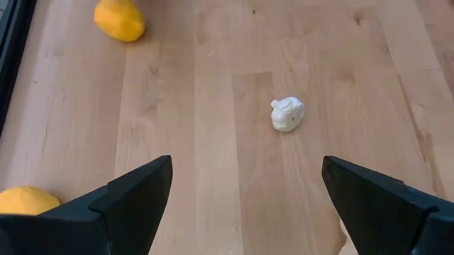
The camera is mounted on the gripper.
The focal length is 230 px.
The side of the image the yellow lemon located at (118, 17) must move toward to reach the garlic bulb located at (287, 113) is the right.
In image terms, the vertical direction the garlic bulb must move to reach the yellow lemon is up.
